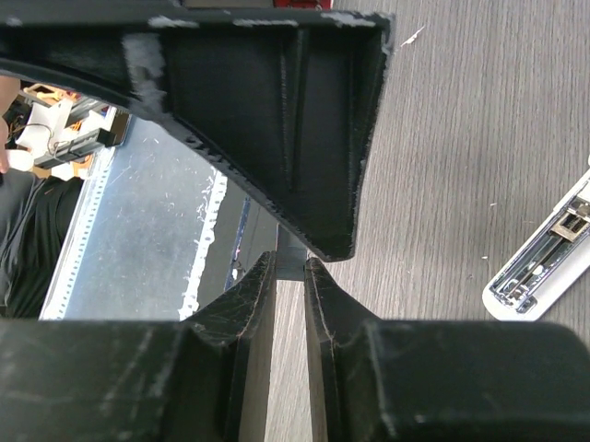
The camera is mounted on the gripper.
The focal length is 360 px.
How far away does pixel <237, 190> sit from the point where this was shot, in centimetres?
39.7 cm
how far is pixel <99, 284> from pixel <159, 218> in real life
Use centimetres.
17.0 cm
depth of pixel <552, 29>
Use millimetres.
235 mm
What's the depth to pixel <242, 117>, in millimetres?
101 mm
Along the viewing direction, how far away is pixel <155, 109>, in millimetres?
88 mm
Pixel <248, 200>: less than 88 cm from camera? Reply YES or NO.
YES
